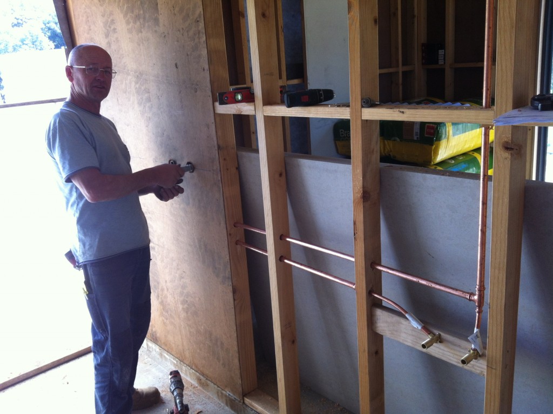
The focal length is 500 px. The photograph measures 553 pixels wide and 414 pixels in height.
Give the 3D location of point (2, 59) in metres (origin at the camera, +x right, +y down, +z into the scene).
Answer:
(-1.41, -0.76, 2.55)

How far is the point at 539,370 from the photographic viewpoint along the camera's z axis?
1360mm

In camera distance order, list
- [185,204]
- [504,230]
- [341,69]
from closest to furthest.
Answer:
1. [504,230]
2. [185,204]
3. [341,69]

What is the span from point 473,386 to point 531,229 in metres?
0.59

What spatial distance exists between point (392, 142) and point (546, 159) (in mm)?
1651

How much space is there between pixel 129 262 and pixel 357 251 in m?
1.06

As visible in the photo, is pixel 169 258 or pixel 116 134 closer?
pixel 116 134

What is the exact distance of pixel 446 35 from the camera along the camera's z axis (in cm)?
436

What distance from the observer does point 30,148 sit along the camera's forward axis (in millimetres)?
3602

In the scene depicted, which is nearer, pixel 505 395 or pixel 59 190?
pixel 505 395

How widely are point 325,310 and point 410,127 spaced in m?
1.83

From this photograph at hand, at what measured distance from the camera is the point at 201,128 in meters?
2.04

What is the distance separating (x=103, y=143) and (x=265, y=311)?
1.07 meters

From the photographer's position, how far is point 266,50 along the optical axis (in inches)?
65.6

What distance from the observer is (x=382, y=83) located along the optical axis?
454 cm

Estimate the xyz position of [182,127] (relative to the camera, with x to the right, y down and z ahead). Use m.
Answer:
(-0.41, -0.34, 2.14)

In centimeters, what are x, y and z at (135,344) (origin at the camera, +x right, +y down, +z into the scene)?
(-65, 63, 228)

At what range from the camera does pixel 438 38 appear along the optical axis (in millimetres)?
4605

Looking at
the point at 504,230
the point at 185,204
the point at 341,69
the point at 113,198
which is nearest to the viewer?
the point at 504,230

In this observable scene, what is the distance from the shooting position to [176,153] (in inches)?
87.4

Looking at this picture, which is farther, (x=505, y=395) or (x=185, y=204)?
(x=185, y=204)

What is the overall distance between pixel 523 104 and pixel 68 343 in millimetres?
2835

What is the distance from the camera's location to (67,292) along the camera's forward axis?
367 cm
